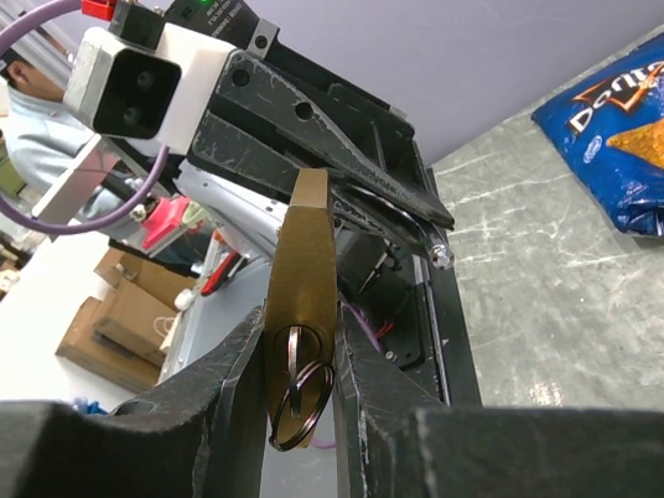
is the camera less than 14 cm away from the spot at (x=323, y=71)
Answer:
No
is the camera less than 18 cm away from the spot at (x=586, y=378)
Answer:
No
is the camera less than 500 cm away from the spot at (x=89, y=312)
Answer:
Yes
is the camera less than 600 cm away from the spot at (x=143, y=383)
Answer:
Yes
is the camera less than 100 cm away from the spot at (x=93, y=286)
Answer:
No
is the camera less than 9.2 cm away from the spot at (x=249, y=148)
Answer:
No
